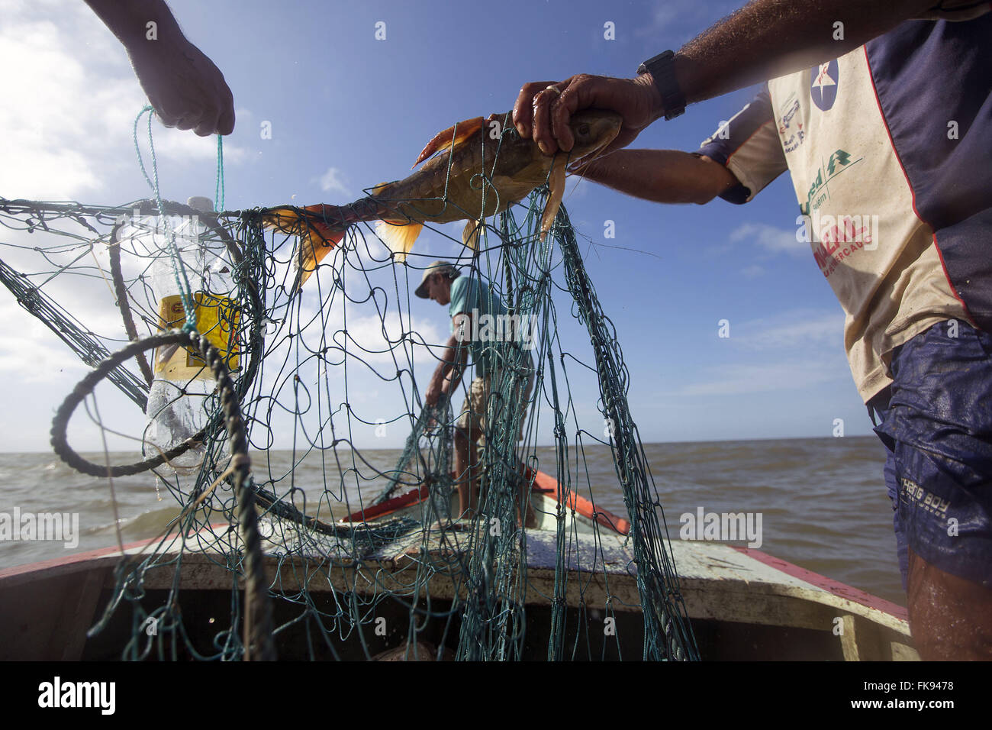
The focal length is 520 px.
[request] Tell me the distance between the camera and the spot at pixel (504, 492). Give it in cm. A rough figure will do.
[reply] 56 cm
[request] In this picture, how far from the camera is the plastic bottle in net, in cm? A rough figure will do.
[reply] 58 cm
[request] Is the spot at pixel (578, 89) or is the spot at pixel (33, 294) the farther one from the camera?
[reply] the spot at pixel (33, 294)
[request] Distance, the plastic bottle in net located at (214, 323) to the wristwatch located at (665, 82), in cm? A rough figure will do.
[reply] 53 cm
[request] Can you measure the spot at pixel (578, 89) to the spot at pixel (33, 294), in cm? A rough figure will do.
[reply] 65 cm
